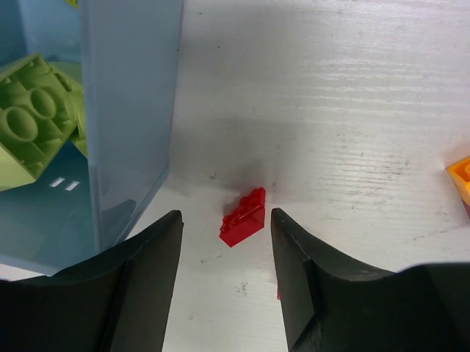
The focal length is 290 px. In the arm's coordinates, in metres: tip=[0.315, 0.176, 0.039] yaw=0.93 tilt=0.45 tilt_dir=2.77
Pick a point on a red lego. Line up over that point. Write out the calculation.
Red lego: pixel (245, 221)
Going straight down, the gripper lands at: (230, 200)
Error right in the image ≈ 0.009 m
Error up in the image ≈ -0.004 m
Image right, in the arm's axes = (cos(yaw), sin(yaw)) = (cos(0.93), sin(0.93)) = (0.598, 0.802)
Image up, in the arm's axes = (-sin(yaw), cos(yaw)) = (-0.802, 0.598)
Move = error right · image right + error up · image up = 0.009 · (0.598, 0.802) + (-0.004) · (-0.802, 0.598) = (0.009, 0.005) m
Goal = tip + move = (0.315, 0.176) + (0.009, 0.005) = (0.324, 0.181) m
Distance to move = √(0.009² + 0.005²) = 0.010 m
Lined up already (within 0.02 m)? 0.010 < 0.02, so yes
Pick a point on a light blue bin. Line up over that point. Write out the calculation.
Light blue bin: pixel (54, 225)
Going straight down, the gripper lands at: (230, 200)
Error right in the image ≈ -0.056 m
Error up in the image ≈ 0.020 m (measured in the arm's xy plane; from this camera angle, the point appears below the landing spot)
Image right, in the arm's axes = (cos(yaw), sin(yaw)) = (cos(0.93), sin(0.93)) = (0.598, 0.802)
Image up, in the arm's axes = (-sin(yaw), cos(yaw)) = (-0.802, 0.598)
Move = error right · image right + error up · image up = -0.056 · (0.598, 0.802) + 0.020 · (-0.802, 0.598) = (-0.050, -0.033) m
Goal = tip + move = (0.315, 0.176) + (-0.050, -0.033) = (0.265, 0.143) m
Distance to move = √((-0.050)² + (-0.033)²) = 0.060 m
Lined up already (within 0.02 m)? 0.060 ≥ 0.02, so no
